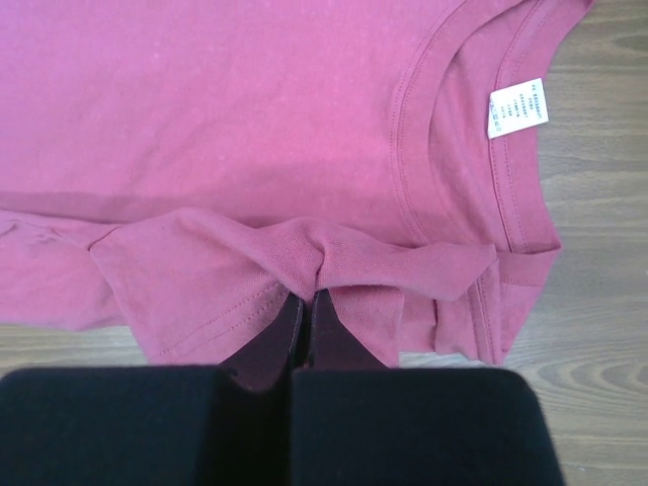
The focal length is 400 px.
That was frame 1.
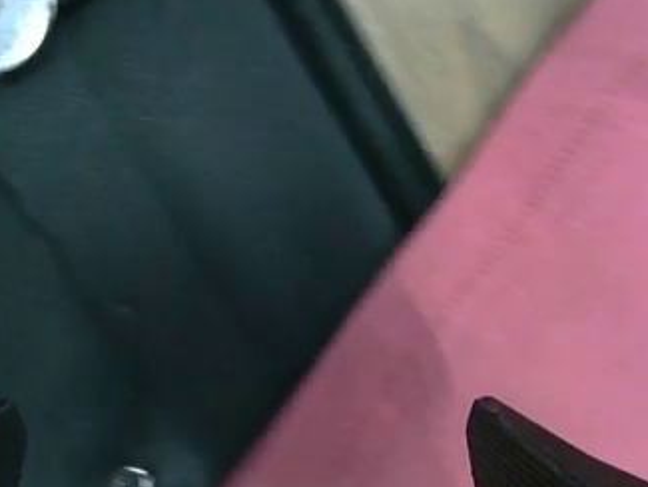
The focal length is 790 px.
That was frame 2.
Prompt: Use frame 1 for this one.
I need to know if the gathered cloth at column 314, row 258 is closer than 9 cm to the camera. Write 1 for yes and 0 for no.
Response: 0

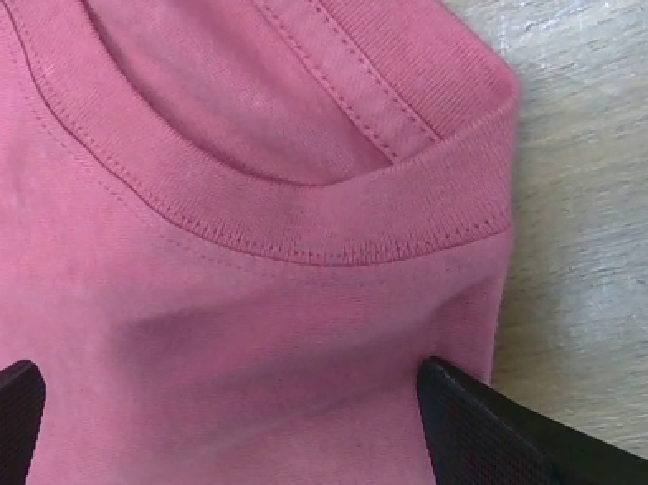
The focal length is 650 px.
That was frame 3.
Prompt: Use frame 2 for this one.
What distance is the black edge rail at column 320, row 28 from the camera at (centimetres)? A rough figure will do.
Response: Maybe 15 cm.

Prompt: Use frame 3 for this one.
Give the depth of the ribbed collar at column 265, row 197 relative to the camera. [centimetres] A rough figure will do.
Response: The ribbed collar at column 265, row 197 sits about 15 cm away.

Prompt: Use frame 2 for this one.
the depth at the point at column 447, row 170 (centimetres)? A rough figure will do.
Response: About 16 cm.

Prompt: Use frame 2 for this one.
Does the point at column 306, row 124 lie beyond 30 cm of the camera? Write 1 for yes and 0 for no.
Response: 0

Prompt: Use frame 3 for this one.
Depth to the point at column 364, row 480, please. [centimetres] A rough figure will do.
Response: It's 16 cm away.

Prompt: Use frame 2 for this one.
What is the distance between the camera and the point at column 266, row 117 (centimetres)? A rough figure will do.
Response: Looks like 15 cm.

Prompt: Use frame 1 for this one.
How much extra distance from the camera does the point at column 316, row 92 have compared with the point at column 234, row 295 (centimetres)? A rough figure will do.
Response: Something like 6 cm.

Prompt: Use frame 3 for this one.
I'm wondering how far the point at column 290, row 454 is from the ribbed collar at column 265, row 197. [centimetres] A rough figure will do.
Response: Close to 7 cm.

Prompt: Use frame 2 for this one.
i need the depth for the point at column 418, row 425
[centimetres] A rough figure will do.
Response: The camera is 16 cm from the point at column 418, row 425.

